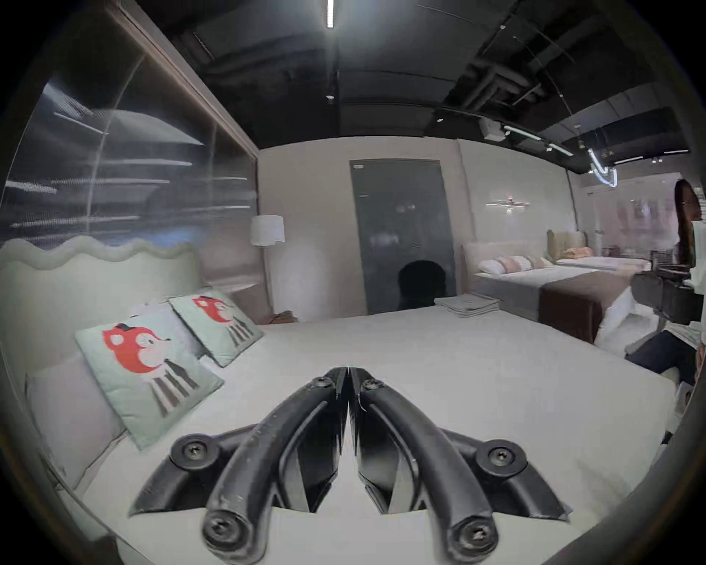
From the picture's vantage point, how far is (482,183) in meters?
2.841

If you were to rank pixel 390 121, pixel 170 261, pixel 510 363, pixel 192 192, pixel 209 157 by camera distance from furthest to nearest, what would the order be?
1. pixel 390 121
2. pixel 209 157
3. pixel 192 192
4. pixel 170 261
5. pixel 510 363

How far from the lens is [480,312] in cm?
104.7

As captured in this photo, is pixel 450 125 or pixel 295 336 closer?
pixel 295 336

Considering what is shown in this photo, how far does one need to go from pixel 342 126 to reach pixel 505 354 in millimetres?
3175

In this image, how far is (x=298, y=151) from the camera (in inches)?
105.22

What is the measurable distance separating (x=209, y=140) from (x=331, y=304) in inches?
98.74

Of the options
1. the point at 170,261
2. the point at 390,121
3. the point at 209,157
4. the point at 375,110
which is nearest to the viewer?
the point at 170,261

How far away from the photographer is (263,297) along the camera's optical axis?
2.580 m

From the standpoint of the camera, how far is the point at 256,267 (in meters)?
2.514

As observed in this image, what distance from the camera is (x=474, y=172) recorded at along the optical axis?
281.5 cm

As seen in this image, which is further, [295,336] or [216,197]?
[216,197]

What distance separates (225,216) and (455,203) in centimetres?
313.7

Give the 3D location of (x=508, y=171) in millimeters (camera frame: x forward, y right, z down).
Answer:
(2830, 2886, -2061)

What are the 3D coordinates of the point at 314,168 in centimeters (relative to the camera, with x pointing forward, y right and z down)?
(271.4, -57.2, -165.2)

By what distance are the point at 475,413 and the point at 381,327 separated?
74.1 centimetres

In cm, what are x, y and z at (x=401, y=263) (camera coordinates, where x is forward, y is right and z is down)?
(294.8, 69.0, -26.8)

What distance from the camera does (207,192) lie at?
4.856ft

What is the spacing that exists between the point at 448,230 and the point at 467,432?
307.1cm

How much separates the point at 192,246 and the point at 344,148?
2503 mm

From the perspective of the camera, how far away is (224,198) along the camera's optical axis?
178.6 centimetres

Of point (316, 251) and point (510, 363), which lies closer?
point (510, 363)

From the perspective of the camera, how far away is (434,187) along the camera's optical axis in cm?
283.8
